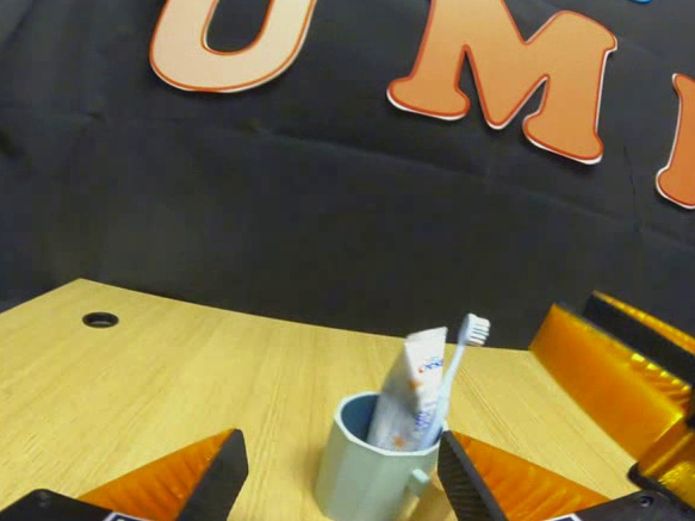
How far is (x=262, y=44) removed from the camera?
53.2cm

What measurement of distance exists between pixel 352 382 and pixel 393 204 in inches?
12.40

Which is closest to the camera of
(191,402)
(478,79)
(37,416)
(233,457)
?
(233,457)

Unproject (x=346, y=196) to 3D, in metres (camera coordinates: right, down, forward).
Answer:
(-0.001, -0.117, 0.599)

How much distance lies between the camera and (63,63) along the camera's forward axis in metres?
0.50

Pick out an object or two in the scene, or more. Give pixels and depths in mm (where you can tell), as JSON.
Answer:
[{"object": "cup", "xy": [364, 476], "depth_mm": 220}, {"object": "desktop", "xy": [51, 404], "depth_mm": 279}, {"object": "toothpaste", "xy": [408, 386]}]

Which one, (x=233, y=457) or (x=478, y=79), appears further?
(x=478, y=79)

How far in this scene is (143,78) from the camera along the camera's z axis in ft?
1.79

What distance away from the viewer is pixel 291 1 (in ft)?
1.67

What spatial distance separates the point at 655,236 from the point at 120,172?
98.3 cm

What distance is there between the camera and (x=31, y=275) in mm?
569

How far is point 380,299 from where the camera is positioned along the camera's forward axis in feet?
2.14

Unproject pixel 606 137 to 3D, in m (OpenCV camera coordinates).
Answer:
(0.460, -0.248, 0.530)

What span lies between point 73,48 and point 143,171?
1.202ft

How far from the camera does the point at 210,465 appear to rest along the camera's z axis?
10.7 cm

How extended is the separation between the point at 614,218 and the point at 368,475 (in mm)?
630

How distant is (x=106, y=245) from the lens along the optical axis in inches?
24.89

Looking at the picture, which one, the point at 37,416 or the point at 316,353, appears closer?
the point at 37,416
